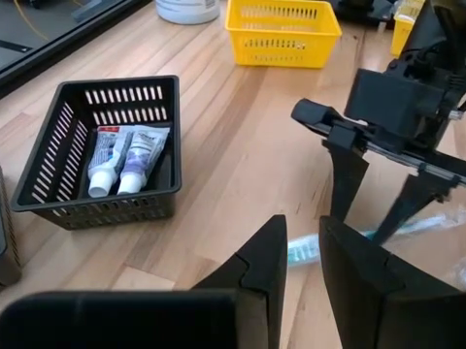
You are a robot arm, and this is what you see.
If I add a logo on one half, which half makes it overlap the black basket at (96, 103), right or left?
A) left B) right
A
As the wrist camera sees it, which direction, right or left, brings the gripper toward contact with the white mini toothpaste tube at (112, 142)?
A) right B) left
B
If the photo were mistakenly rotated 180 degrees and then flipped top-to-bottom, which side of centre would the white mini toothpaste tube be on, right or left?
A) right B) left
A
